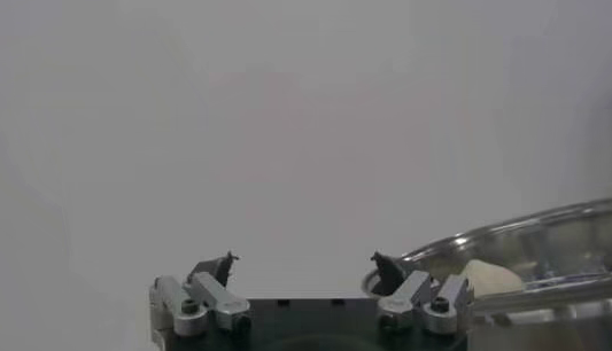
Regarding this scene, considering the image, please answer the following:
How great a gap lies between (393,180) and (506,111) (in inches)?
11.62

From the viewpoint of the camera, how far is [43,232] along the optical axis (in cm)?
54.0

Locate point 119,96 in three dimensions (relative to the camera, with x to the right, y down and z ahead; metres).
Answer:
(-0.300, -0.127, 0.591)

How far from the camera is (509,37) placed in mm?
809

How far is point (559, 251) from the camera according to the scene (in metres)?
0.418

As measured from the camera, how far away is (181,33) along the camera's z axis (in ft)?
2.067

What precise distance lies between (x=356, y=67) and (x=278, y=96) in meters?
0.162

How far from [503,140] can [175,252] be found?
652 mm

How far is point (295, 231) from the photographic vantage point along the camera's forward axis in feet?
2.081

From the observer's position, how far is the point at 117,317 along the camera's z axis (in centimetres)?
55.0

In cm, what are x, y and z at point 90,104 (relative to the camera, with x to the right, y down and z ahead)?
(-34.3, -11.2, 57.8)

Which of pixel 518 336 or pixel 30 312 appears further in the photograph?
pixel 30 312

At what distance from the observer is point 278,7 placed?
26.83 inches

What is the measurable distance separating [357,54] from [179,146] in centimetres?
36.5

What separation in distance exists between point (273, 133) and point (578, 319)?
1.685 feet

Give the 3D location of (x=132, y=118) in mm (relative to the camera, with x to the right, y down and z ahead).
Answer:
(-280, -91, 592)

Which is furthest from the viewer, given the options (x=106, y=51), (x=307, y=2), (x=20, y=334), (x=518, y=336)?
(x=307, y=2)

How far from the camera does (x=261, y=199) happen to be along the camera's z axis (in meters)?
0.627

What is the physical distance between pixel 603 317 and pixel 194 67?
0.605 m

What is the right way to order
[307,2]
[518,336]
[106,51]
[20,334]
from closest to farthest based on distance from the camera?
[518,336] → [20,334] → [106,51] → [307,2]

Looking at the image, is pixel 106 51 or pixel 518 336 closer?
pixel 518 336

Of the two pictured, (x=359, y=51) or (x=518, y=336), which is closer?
(x=518, y=336)

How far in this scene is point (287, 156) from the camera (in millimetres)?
648
